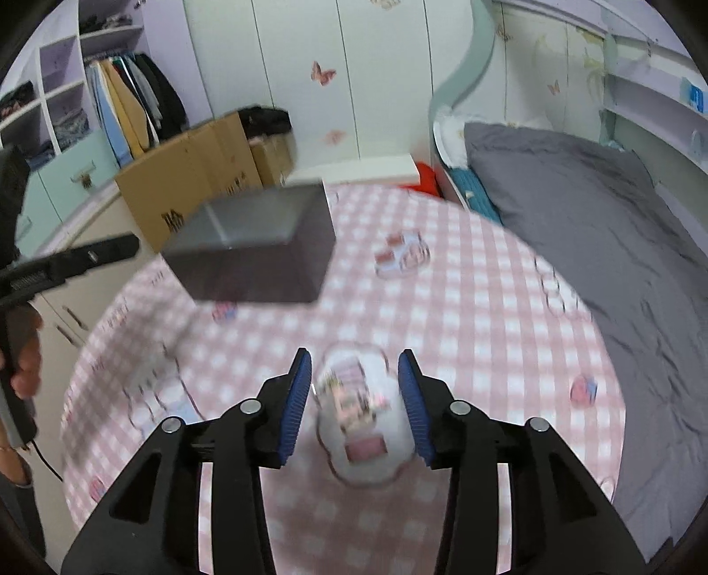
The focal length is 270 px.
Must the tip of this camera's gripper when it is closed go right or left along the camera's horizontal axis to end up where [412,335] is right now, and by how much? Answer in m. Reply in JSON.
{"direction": "right", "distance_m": 0.040}

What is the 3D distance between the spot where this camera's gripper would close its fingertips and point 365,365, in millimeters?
51

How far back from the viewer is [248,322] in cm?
22.0

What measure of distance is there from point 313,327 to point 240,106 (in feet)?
4.686

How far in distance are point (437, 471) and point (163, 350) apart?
0.247m

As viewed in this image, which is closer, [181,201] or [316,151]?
[181,201]

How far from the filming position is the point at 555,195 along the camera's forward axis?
2.101 ft

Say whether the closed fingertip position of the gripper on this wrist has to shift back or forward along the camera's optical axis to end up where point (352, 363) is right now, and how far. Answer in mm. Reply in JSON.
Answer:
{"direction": "forward", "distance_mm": 51}

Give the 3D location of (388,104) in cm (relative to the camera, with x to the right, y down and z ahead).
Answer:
(17.0, -89.0, 110.5)

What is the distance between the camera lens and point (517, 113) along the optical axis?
39.80 inches

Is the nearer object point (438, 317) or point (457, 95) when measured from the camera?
point (438, 317)

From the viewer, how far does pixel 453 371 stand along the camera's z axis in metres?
0.163

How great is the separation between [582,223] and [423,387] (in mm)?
783

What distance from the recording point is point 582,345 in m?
0.150

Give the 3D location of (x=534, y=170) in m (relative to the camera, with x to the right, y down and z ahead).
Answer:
(0.643, -0.421, 0.751)

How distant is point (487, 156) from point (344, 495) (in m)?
1.080

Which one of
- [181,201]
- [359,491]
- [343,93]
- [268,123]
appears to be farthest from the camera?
[343,93]

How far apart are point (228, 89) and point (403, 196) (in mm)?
1341

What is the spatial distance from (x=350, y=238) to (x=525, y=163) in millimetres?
912

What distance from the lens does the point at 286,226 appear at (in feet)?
0.613

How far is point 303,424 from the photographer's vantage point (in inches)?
6.04

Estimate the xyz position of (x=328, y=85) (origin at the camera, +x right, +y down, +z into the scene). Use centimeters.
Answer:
(-11.9, -97.2, 104.5)

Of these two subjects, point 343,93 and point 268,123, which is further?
point 343,93

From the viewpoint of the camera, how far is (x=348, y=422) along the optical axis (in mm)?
151

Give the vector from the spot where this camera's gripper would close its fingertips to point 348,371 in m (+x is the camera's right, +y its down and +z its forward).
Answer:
(-0.004, 0.019, 0.047)

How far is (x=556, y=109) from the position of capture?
3.033 ft

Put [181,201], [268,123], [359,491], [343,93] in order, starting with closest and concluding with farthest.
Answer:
[359,491], [181,201], [268,123], [343,93]
